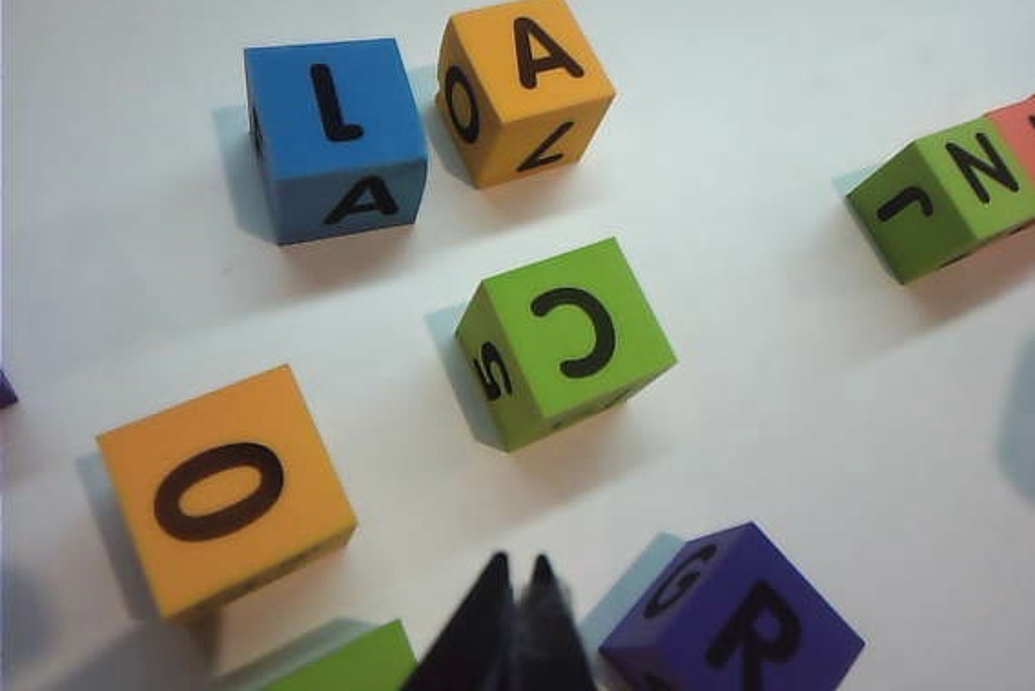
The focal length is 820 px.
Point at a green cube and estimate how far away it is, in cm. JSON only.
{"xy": [374, 662], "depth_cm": 21.2}
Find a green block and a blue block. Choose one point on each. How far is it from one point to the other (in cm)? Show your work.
Green block: at (560, 336), depth ≈ 26.6 cm
Blue block: at (338, 135), depth ≈ 27.2 cm
Offset across the image ≈ 9.8 cm
Depth offset = 27.2 − 26.6 = 0.6 cm
Total distance = √(offset across the image² + depth offset²) = √(9.8² + 0.6²) = 9.8 cm
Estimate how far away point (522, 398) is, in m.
0.266
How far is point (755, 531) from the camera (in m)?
0.260
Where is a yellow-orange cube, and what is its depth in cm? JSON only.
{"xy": [228, 489], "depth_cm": 21.8}
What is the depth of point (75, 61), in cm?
30.8
